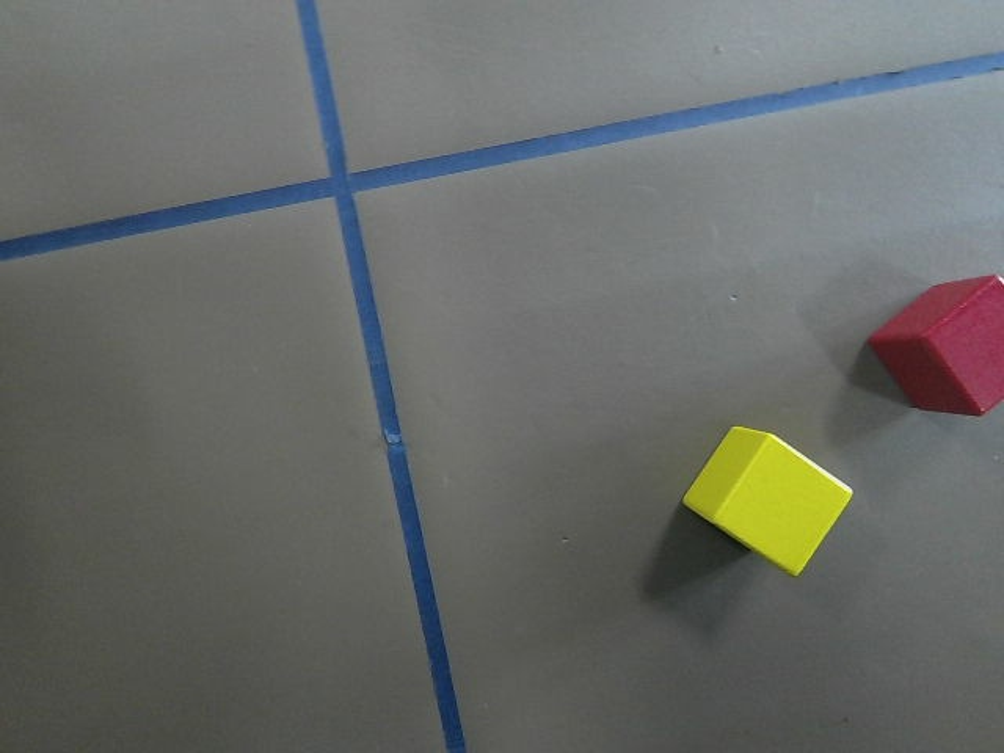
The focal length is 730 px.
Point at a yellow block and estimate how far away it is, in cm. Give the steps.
Position in the image: (758, 487)
Edge pixels: (710, 457), (825, 534)
Apparent size = sqrt((825 - 710)^2 + (534 - 457)^2) = 138 px
Real size ≈ 6.0 cm
Depth = focal length * real size / apparent size = 730 * 6.0 / 138 = 31.7 cm
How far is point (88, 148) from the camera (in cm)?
33.9
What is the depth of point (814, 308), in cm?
36.2
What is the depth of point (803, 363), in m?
0.363
